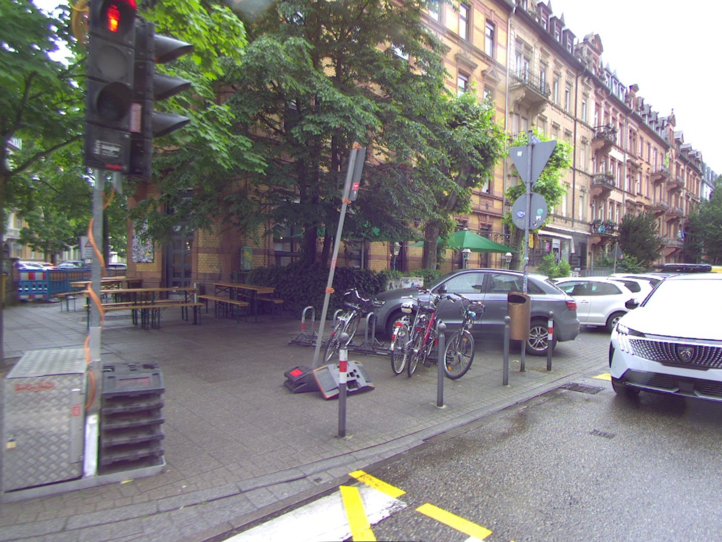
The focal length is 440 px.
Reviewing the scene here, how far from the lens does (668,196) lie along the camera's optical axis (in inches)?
2098

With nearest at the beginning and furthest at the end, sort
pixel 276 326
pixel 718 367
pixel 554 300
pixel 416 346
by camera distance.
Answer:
pixel 718 367
pixel 416 346
pixel 554 300
pixel 276 326

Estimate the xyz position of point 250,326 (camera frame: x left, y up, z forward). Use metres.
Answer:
(2.40, -1.15, 9.72)

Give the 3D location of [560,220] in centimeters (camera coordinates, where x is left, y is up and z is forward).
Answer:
(-1432, 350, 3146)

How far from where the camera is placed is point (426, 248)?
16325 millimetres

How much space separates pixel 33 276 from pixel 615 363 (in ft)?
56.7

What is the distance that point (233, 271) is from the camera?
1406cm

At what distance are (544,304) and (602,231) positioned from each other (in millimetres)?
30726

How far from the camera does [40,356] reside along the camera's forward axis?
6652 mm

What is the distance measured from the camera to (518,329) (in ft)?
22.2

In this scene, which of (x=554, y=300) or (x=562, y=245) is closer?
(x=554, y=300)

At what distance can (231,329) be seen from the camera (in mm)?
9288

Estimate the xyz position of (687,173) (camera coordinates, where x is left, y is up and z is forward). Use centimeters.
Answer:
(-4600, 1319, 6121)

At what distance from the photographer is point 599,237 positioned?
35853 mm

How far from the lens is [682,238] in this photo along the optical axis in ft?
196

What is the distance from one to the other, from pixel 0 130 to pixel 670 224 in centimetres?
6727

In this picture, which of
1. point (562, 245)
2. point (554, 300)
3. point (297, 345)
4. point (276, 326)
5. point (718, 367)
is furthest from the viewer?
point (562, 245)

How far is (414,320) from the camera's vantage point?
6.16 meters

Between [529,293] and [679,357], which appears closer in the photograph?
[679,357]

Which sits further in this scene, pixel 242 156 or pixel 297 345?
pixel 297 345

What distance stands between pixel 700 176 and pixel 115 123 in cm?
7986

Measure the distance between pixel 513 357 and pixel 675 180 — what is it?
187ft

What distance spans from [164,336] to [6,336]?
270cm
